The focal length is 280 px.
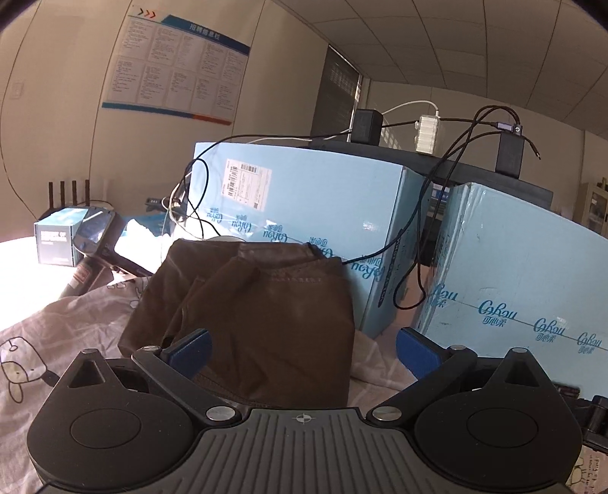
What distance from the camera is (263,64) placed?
2.148 meters

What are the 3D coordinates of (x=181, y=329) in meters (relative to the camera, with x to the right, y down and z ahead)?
(-0.121, 0.066, 0.255)

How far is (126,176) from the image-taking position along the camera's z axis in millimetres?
1580

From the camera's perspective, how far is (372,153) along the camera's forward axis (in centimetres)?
42.0

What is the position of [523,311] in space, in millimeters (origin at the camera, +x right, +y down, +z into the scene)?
(269, 61, 269)

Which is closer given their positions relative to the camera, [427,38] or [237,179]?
[237,179]

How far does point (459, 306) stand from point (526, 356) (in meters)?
0.247

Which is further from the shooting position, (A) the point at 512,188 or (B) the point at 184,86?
(B) the point at 184,86

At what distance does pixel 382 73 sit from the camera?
335.0 centimetres

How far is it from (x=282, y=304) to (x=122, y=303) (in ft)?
0.756

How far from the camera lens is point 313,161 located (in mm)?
393

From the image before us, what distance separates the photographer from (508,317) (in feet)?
0.914

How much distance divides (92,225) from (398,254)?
46.7 cm

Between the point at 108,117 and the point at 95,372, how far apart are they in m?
1.945

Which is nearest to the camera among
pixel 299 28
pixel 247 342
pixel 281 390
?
pixel 281 390

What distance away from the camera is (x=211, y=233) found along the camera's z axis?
1.780 feet

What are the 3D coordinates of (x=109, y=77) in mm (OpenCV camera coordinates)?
(-1232, -1165, 1176)

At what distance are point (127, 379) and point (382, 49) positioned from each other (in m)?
3.742

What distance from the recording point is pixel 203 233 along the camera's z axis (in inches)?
20.54

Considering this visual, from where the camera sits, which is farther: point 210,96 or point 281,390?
point 210,96

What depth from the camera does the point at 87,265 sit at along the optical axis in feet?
1.134

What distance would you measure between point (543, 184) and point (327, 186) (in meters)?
3.913

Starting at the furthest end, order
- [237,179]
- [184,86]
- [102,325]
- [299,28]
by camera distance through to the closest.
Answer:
1. [299,28]
2. [184,86]
3. [237,179]
4. [102,325]
